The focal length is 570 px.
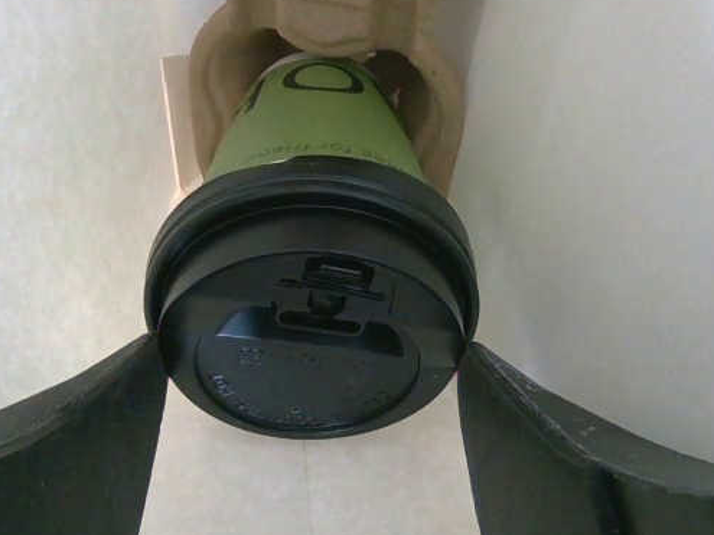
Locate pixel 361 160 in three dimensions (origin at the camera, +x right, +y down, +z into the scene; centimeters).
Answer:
(0.1, -2.4, 13.0)

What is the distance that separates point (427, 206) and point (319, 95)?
0.187 feet

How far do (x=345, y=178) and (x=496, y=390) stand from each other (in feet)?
0.178

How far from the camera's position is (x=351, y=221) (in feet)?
0.404

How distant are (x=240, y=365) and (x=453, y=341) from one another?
2.03 inches

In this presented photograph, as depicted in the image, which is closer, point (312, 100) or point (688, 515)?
point (688, 515)

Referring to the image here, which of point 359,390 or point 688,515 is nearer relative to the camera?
point 688,515

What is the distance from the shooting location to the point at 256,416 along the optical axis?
14.9 cm

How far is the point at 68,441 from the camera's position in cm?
8.6

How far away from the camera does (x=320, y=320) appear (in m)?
0.130

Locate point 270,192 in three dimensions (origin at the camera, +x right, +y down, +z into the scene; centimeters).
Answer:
(-1.9, -1.6, 12.2)

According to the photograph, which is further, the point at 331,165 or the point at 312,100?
the point at 312,100

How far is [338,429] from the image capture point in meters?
0.153

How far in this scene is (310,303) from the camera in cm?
12.6

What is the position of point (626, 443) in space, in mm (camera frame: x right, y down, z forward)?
(39, 26, 82)

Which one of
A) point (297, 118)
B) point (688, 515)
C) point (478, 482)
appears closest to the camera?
point (688, 515)

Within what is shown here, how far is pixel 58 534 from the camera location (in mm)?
82

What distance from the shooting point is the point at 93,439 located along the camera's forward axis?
0.094 metres

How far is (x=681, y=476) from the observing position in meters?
0.065

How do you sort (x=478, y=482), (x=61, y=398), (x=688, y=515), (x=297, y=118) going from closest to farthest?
1. (x=688, y=515)
2. (x=61, y=398)
3. (x=478, y=482)
4. (x=297, y=118)
